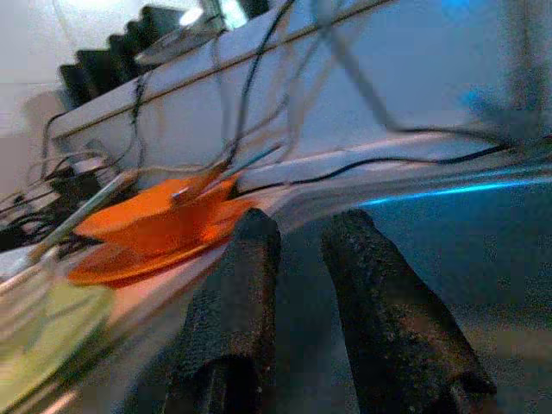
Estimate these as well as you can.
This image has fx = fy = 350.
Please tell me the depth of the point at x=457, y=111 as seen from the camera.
37.7 centimeters.

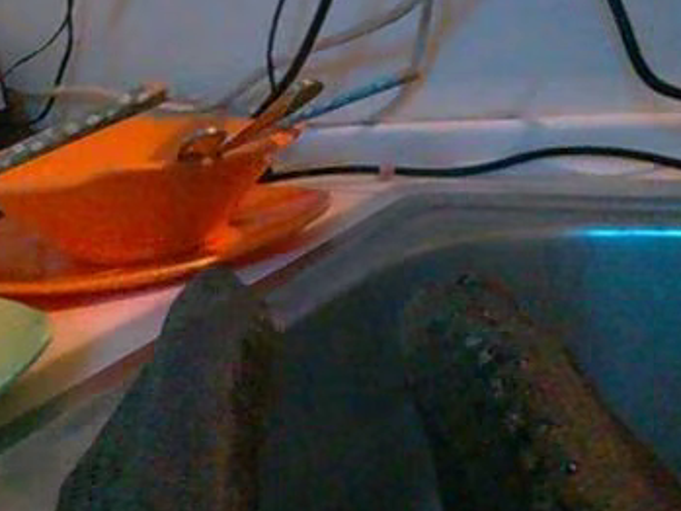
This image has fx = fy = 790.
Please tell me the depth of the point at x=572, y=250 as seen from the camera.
41.1 centimeters.

